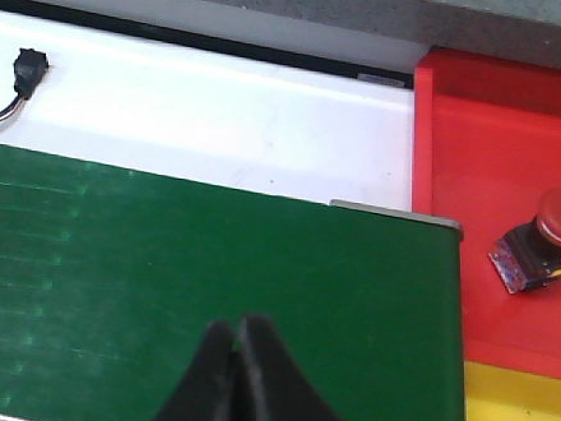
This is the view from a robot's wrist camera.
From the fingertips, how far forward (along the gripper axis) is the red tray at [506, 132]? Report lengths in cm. Only counting the approach direction, the red tray at [506, 132] is forward of the fingertip plane by 39.2 centimeters.
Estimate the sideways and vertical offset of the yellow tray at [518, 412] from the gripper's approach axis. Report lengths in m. Aligning the claw with the yellow tray at [518, 412] in the gripper's own frame takes 0.167 meters right and 0.183 meters down.
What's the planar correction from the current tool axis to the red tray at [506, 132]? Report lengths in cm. In the gripper frame, pointing the fingers straight at the red tray at [506, 132] calls for a shift of 21.3 centimeters right and 5.7 centimeters down.
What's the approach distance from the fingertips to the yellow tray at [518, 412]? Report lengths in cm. Depth-wise, along the approach, the yellow tray at [518, 412] lies in front of the fingers by 21.3 centimeters.
